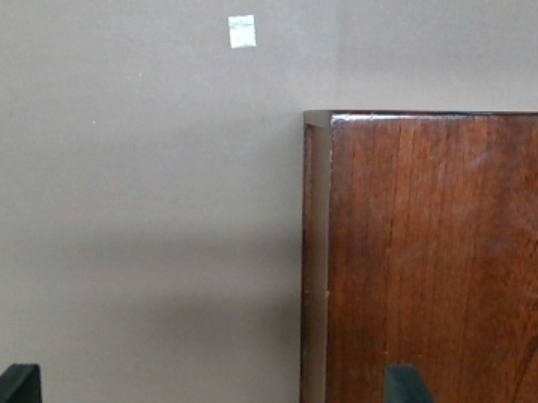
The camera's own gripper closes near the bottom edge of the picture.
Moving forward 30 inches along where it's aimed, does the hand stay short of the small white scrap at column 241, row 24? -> No.
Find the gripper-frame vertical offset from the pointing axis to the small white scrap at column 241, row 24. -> Up 6.4 inches.
